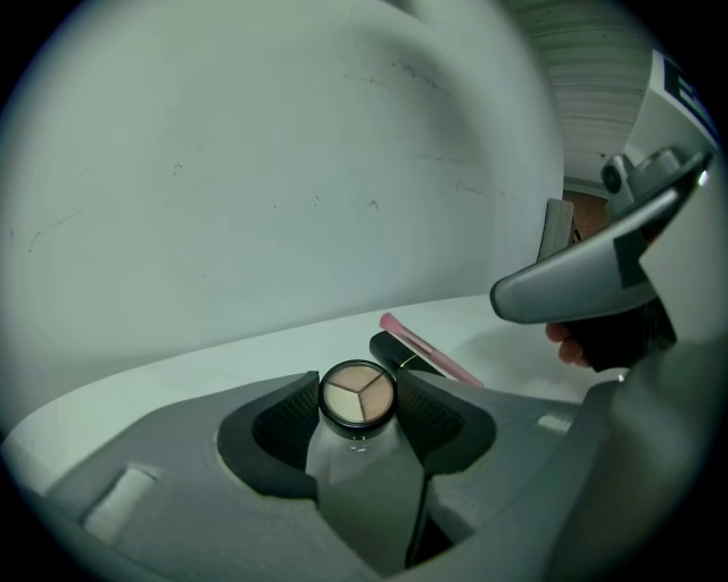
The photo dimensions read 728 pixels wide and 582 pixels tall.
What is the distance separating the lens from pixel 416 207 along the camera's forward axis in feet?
0.663

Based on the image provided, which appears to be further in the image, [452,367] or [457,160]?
[457,160]

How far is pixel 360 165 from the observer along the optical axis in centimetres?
15.3

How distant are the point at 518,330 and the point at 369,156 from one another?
0.265 metres

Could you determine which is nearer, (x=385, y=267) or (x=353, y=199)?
(x=353, y=199)

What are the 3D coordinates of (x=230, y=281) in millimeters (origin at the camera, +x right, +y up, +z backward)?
(-123, 7, -137)

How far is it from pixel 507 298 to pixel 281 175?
0.613ft

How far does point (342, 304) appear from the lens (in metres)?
0.201

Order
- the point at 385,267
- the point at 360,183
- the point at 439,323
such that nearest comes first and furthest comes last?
the point at 360,183, the point at 439,323, the point at 385,267

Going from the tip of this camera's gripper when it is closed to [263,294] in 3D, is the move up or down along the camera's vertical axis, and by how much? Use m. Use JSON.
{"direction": "up", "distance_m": 0.048}

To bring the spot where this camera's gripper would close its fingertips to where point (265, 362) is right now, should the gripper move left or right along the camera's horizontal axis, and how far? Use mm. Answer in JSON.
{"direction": "left", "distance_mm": 96}

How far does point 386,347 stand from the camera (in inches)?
5.17

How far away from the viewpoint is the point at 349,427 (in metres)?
0.078

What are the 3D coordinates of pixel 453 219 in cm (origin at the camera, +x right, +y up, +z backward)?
(14.3, 11.0, -24.2)

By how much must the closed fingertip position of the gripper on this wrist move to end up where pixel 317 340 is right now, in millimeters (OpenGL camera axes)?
(-53, 2, -55)

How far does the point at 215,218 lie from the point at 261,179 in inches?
2.04

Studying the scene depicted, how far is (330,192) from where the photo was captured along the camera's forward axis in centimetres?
15.1

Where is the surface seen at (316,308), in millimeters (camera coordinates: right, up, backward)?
(-51, -22, -188)

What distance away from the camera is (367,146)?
0.147m

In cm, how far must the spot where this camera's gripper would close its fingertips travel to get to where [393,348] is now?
2.6

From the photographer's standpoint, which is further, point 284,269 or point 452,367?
point 284,269

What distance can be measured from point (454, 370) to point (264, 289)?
0.186m

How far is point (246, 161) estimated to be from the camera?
0.355 ft

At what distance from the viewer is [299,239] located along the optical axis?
0.155 m

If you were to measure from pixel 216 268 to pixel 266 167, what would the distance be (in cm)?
10.0

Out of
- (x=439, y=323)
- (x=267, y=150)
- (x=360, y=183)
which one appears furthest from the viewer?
(x=439, y=323)

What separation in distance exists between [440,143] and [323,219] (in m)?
0.198
